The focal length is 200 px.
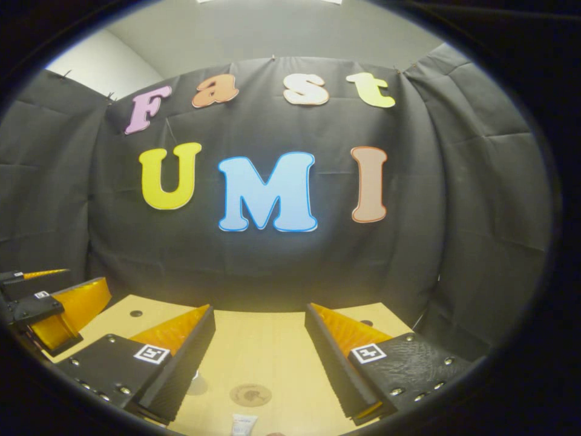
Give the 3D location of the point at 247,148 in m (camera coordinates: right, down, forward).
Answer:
(-0.144, -0.293, 0.676)

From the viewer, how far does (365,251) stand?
68.1cm

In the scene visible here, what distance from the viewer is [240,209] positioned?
2.219 feet

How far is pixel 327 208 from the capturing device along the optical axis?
670 mm

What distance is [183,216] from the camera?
682 millimetres

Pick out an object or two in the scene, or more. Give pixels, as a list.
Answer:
- coaster (250, 394)
- white toothpaste tube (242, 424)
- cup (196, 381)

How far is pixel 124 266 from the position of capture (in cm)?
67.7

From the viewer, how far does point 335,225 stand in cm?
66.9

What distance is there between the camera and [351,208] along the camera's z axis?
67.1 centimetres

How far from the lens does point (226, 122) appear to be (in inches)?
26.74

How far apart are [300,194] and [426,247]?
0.57 metres

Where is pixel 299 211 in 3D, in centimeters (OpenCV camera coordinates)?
(3.0, -2.5, 66.5)

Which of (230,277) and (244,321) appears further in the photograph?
(230,277)

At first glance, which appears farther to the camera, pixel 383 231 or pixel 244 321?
pixel 383 231

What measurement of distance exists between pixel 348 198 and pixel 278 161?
28.0 centimetres

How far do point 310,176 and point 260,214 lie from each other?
0.744 feet

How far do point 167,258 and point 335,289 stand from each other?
0.68 metres
